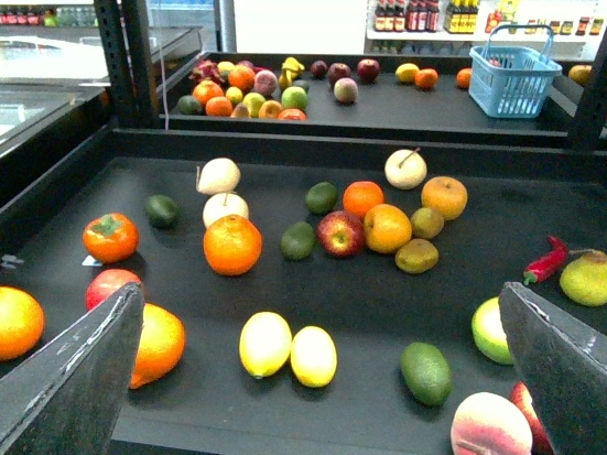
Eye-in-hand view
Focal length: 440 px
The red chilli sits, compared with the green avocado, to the right in the photo.
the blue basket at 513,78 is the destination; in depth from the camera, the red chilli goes farther
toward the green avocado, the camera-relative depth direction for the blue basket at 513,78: closer
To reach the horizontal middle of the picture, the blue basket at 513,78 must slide left.
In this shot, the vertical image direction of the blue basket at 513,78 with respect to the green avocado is up.
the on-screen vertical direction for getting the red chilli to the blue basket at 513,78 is up
